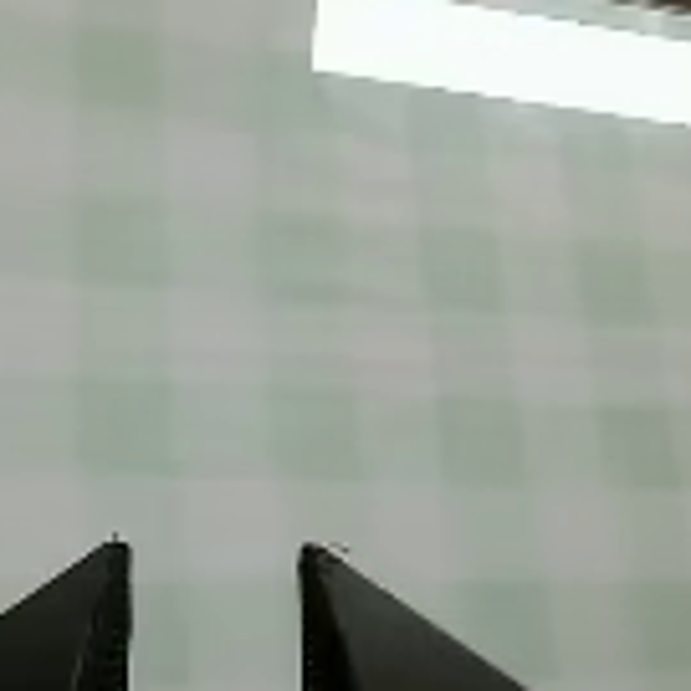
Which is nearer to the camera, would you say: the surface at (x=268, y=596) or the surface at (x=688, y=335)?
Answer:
Closer: the surface at (x=268, y=596)
